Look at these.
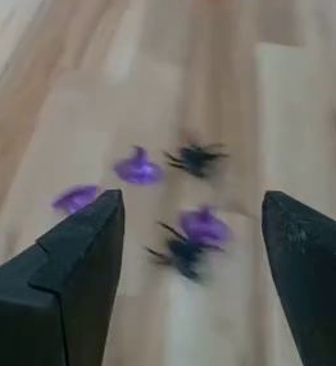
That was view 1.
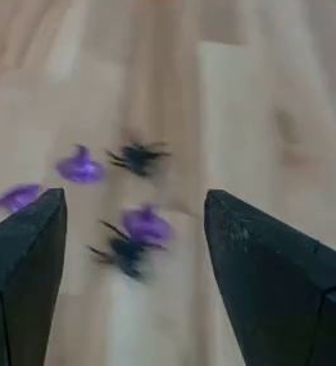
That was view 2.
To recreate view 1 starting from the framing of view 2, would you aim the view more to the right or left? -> left
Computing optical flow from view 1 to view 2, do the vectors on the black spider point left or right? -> left
